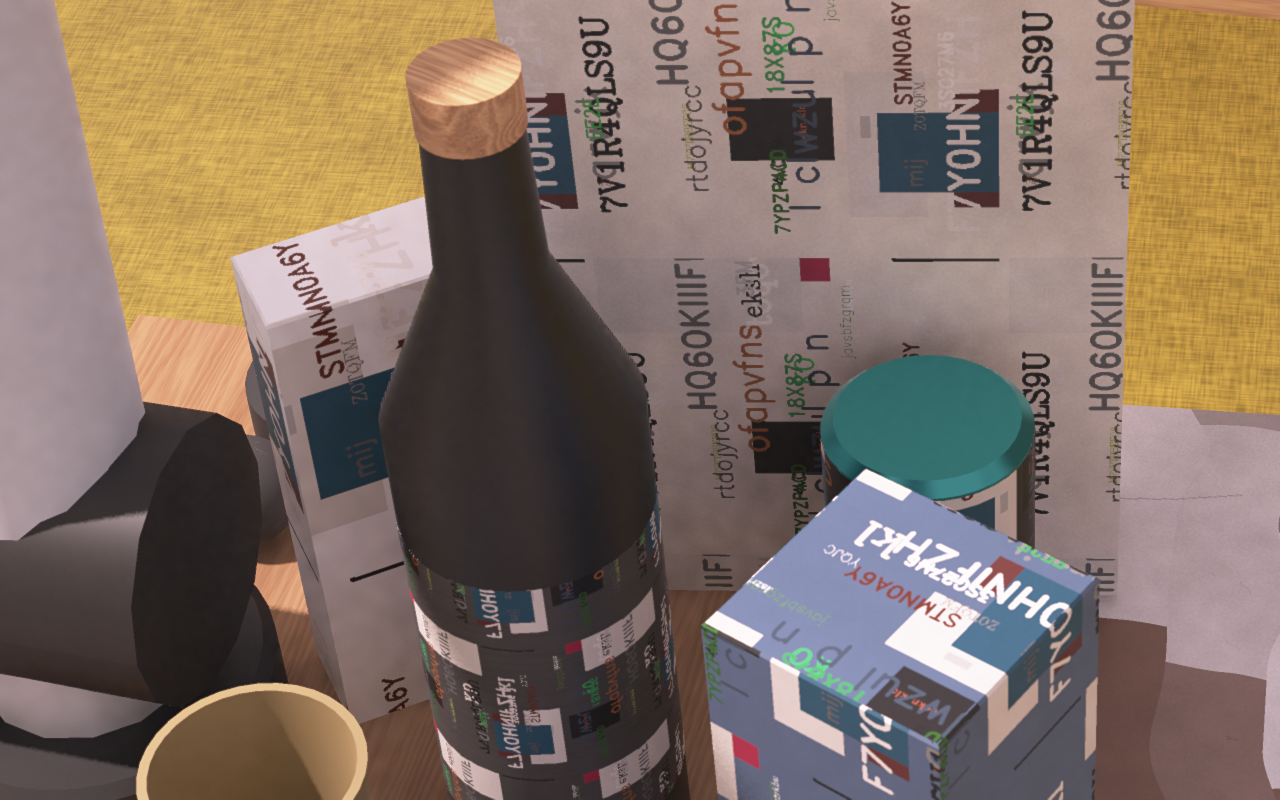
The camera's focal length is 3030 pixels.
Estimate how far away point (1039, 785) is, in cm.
78.2
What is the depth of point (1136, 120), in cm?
226.4
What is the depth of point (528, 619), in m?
0.858
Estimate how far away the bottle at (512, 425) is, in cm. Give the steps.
Actual span ≈ 7.4 cm
Endpoints: (381, 440), (647, 410)
Apparent span = √((647 − 381)² + (440 − 410)²) = 268 px
Depth = focal length × actual span / apparent span = 3030 × 7.4 / 268 = 83.7 cm
